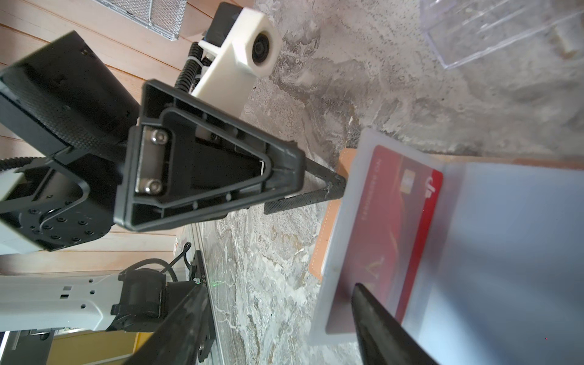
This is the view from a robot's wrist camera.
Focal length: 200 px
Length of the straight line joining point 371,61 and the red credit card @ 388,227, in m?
roughly 0.135 m

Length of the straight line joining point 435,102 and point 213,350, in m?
roughly 0.426 m

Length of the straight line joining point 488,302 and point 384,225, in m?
roughly 0.055 m

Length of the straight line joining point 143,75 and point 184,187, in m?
roughly 0.520 m

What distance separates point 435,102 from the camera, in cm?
roughly 12.6 cm

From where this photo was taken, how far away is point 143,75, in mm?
roughly 475 mm

